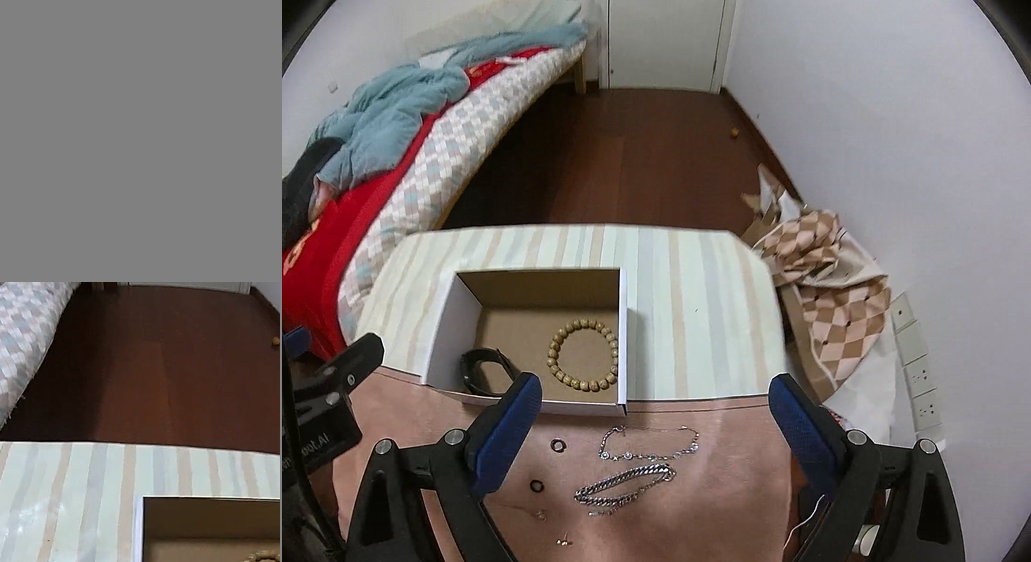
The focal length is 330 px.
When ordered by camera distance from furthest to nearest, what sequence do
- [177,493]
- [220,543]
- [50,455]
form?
[50,455]
[177,493]
[220,543]

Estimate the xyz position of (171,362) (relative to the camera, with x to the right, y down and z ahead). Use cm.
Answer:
(13.4, -26.1, 139.2)

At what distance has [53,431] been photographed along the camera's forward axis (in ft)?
3.465

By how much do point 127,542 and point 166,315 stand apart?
1.646 m

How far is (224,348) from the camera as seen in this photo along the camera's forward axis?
1518 millimetres

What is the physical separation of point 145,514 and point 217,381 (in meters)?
1.097

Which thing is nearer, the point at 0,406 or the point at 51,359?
the point at 0,406

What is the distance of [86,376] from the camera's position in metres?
1.292

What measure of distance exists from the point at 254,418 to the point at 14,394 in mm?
878

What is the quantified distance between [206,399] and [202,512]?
0.967m

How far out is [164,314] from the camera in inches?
70.23

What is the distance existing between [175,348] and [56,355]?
0.533m

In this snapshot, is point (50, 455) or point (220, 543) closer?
point (220, 543)

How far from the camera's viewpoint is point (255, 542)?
1.005 ft

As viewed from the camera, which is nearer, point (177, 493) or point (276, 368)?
point (177, 493)

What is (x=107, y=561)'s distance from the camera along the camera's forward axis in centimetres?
28.9

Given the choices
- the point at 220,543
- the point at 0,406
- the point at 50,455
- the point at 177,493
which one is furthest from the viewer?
the point at 0,406

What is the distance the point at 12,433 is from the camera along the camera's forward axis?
1.047 metres

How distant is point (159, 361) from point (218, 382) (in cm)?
26.4

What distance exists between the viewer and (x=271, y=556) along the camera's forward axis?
0.955ft

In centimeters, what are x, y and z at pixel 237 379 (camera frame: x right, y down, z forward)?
(40.5, -18.9, 132.3)

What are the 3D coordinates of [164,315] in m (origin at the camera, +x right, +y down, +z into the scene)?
(0.144, -0.600, 1.763)

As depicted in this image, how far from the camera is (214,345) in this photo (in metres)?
1.533
